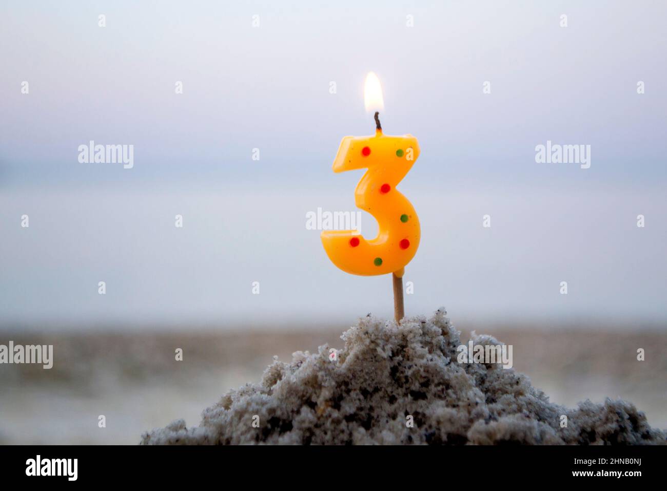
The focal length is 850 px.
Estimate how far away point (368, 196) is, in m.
0.25
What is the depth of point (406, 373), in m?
0.24
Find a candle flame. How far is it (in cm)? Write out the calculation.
Location: (373, 93)
Opposite edges: (371, 71), (374, 111)
Apparent span = sqrt((374 - 371)^2 + (111 - 71)^2) = 40 px
True span: about 1.2 cm
Depth = focal length * true span / apparent span = 850 * 1.2 / 40 = 25.5 cm
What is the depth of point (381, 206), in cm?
25.4
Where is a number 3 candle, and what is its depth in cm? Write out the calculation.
Location: (377, 203)
Opposite edges: (371, 73), (397, 321)
Apparent span = sqrt((397 - 371)^2 + (321 - 73)^2) = 249 px
True span: about 7.5 cm
Depth = focal length * true span / apparent span = 850 * 7.5 / 249 = 25.6 cm
